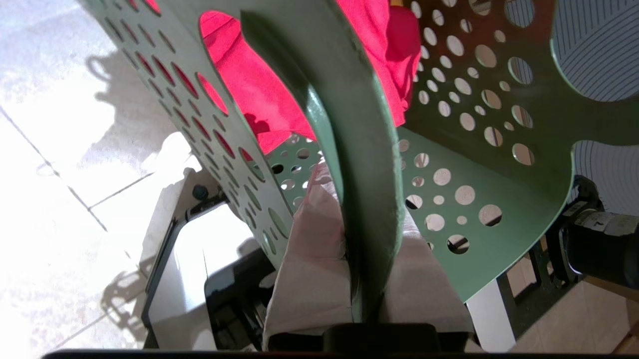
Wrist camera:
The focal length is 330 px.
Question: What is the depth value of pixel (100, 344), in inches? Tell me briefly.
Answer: Somewhere near 25.9 inches.

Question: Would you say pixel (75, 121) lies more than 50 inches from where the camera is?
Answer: Nope

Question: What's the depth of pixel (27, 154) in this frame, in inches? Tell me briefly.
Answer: Somewhere near 23.2 inches.

